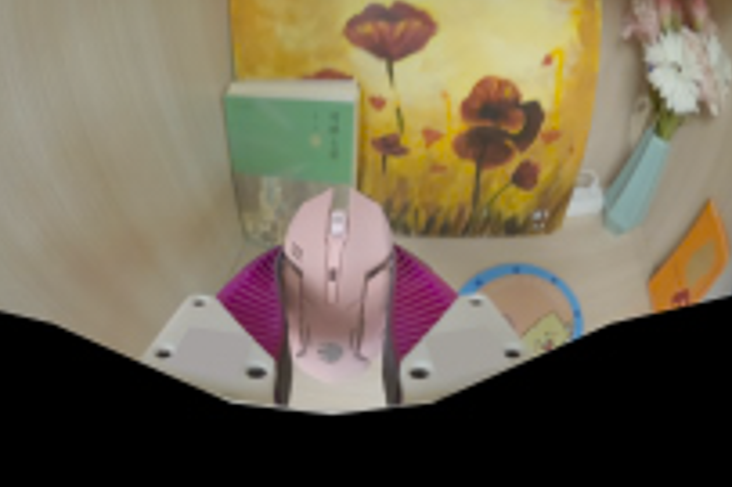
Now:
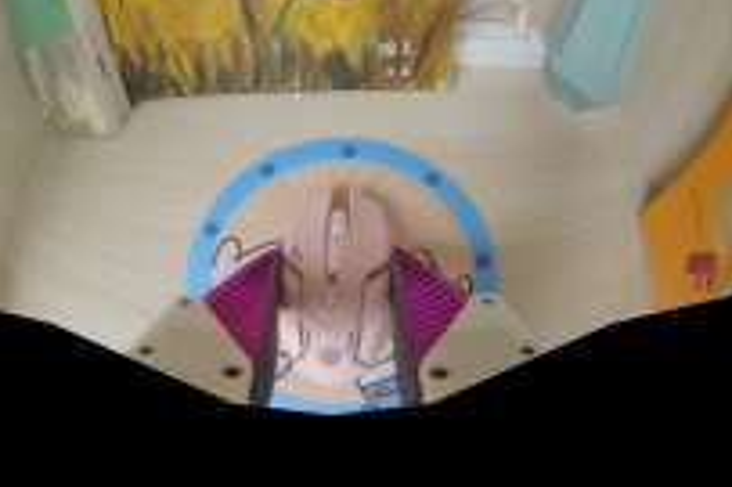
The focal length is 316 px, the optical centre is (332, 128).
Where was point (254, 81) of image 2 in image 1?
[462, 230]
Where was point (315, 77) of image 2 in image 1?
[498, 229]
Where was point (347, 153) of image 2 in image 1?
[515, 271]
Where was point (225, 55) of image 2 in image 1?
[452, 215]
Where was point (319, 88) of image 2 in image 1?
[497, 235]
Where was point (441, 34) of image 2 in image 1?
[563, 206]
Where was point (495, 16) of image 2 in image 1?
[579, 182]
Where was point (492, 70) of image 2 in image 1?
[576, 217]
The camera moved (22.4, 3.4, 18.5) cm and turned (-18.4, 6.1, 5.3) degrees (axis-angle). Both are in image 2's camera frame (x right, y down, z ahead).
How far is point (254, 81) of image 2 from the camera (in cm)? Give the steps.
Match in image 1: (462, 230)
Lens distortion: too large to triangulate
Depth by eye ≈ 28.2 cm
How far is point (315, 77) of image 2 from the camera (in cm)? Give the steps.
Match in image 1: (498, 229)
Lens distortion: too large to triangulate
Depth by eye ≈ 27.6 cm
